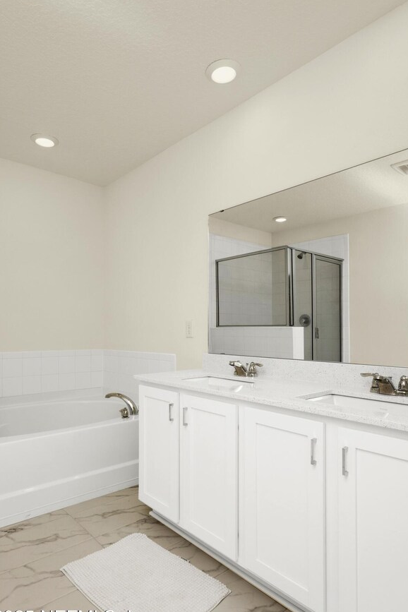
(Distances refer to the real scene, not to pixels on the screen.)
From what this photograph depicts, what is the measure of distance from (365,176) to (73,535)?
2.35m

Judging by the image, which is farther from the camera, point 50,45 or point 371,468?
point 50,45

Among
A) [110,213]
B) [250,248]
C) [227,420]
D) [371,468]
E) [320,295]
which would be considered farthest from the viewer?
[110,213]

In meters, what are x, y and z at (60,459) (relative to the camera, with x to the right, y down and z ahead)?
(-0.90, 0.96, 2.48)

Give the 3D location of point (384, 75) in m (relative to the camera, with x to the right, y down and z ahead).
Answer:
(0.81, -1.03, 1.80)

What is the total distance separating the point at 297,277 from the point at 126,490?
1835mm

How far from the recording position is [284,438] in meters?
1.48

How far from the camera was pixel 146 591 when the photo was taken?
5.40ft

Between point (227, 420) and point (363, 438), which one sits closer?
point (363, 438)

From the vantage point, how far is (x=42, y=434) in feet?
8.04

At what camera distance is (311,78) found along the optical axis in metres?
2.10

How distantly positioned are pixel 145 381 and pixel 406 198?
1.60 metres

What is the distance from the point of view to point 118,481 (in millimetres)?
2715

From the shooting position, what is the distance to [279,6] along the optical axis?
178 cm

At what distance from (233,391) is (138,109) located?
1916 mm

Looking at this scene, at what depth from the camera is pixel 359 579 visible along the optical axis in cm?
123

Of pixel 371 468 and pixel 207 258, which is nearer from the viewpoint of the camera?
pixel 371 468

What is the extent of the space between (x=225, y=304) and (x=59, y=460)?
143 centimetres

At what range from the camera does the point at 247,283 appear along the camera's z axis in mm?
2420

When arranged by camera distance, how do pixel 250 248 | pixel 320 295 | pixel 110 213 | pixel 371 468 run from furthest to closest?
pixel 110 213 → pixel 250 248 → pixel 320 295 → pixel 371 468

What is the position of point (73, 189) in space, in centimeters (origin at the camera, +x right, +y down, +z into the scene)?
(-122, -109, 373)

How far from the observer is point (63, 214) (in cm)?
366

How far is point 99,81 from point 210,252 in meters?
1.19
